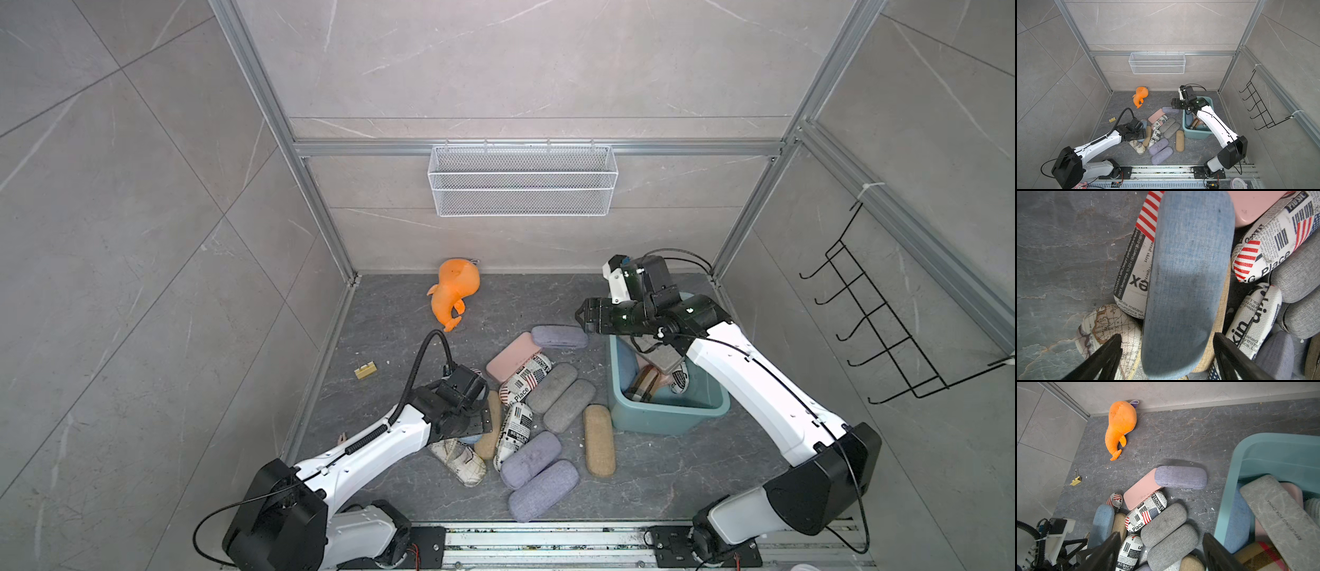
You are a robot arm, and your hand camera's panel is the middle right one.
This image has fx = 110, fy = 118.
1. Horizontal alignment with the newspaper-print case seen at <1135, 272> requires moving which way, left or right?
left
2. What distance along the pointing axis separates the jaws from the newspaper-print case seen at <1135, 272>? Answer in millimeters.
39
